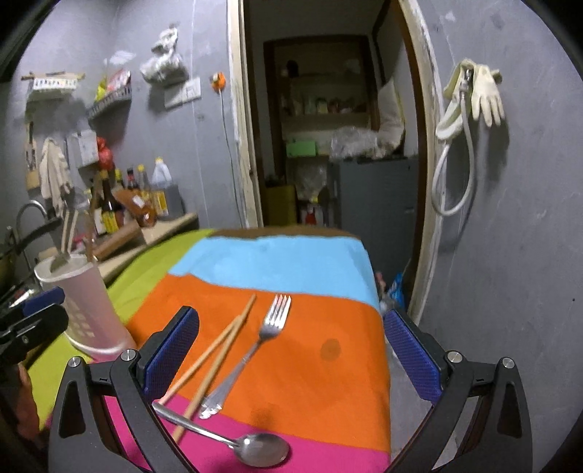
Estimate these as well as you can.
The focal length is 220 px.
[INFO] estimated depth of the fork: 0.23 metres
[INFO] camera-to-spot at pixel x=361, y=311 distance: 0.26 metres
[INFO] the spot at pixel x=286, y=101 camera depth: 1.71 metres
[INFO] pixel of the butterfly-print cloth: butterfly-print cloth not visible
